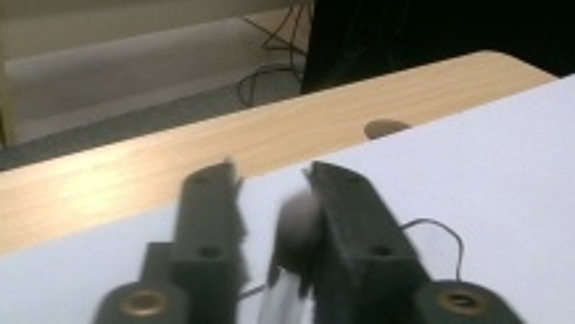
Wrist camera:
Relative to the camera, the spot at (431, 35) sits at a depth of 58 inches.
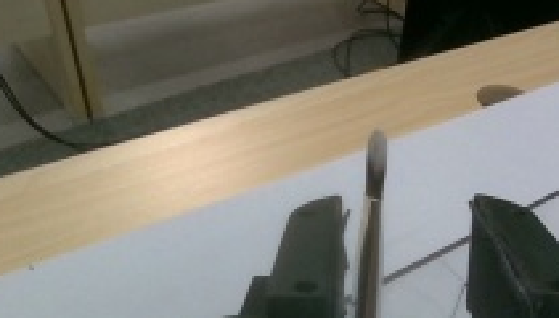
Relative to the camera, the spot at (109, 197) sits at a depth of 14 inches.
